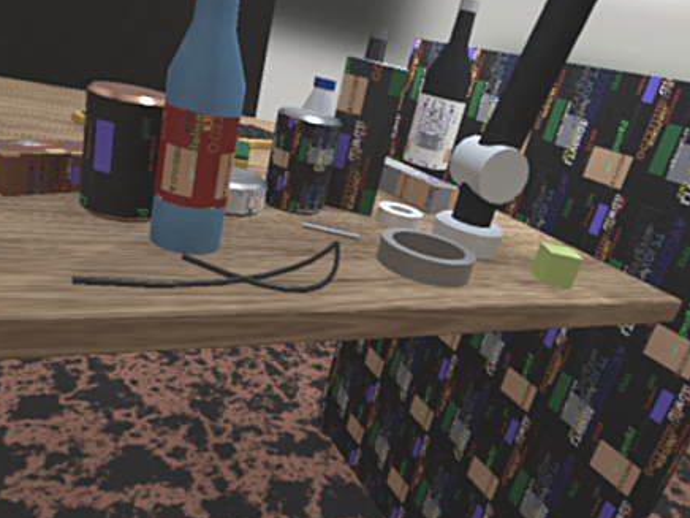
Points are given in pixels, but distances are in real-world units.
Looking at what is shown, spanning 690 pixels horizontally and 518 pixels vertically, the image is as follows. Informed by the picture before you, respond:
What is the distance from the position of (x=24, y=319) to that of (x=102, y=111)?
210 millimetres

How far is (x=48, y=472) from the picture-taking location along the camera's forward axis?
1.368m

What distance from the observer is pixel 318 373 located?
209.2 cm

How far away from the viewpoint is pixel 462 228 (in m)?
0.630

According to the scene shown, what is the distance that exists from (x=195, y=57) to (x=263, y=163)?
44.7 centimetres

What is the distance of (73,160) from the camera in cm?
53.0

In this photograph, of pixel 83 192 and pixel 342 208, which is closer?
pixel 83 192

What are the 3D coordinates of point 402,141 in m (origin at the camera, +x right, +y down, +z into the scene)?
(0.149, -0.303, 1.467)

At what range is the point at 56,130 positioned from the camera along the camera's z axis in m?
0.759

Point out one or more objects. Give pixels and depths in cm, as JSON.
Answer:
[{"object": "can", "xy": [301, 160], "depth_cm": 62.4}, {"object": "box", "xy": [363, 132], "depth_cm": 68.2}, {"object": "bottle", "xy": [442, 99], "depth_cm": 90.6}]

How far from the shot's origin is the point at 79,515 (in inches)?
50.21

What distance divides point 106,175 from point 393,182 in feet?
1.550

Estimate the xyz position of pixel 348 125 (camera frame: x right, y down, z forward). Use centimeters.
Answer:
(0.5, -16.0, 68.1)

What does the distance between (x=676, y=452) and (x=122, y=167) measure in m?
0.873

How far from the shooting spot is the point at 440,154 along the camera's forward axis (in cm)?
93.9

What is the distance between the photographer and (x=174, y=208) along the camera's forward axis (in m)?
0.451
